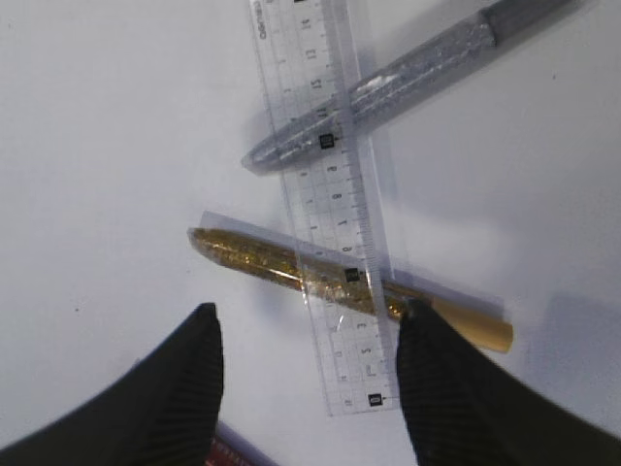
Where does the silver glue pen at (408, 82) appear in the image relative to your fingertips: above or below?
above
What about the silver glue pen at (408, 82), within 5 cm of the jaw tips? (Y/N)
N
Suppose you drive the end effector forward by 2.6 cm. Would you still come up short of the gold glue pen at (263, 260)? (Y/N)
Y
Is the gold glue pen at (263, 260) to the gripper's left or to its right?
left
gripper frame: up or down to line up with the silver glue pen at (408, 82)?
up
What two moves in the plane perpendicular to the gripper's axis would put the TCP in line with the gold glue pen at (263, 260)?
left by 1.6 cm; down by 2.0 cm
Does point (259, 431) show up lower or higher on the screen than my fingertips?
lower
